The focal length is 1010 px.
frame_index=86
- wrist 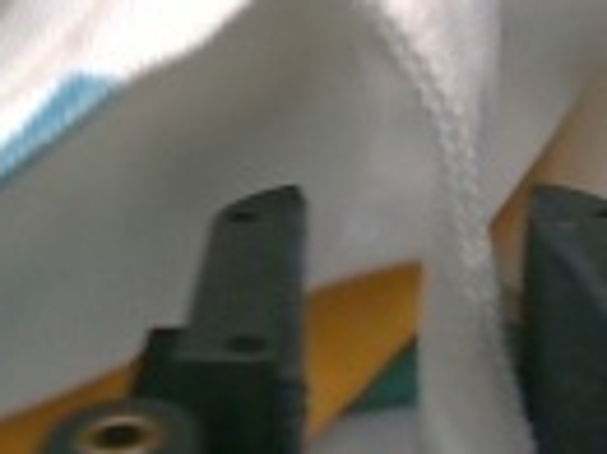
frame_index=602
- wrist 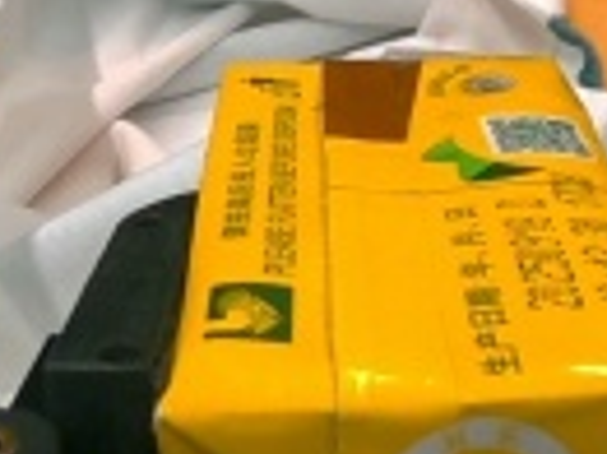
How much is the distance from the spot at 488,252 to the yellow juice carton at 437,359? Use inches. About 0.5 inches
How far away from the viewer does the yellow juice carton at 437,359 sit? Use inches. About 2.4 inches
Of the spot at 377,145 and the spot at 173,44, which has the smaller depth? The spot at 377,145
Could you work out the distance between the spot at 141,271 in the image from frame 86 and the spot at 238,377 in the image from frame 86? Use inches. About 2.3 inches
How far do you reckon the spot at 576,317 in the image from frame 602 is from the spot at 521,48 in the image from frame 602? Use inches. About 11.0 inches
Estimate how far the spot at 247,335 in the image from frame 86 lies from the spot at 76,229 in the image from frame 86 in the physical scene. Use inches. About 2.0 inches
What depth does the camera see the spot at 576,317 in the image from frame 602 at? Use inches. About 2.5 inches
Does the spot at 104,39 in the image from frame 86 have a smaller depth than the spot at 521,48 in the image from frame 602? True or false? True
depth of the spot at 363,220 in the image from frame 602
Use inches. About 2.9 inches
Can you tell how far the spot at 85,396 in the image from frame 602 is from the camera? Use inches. About 2.5 inches
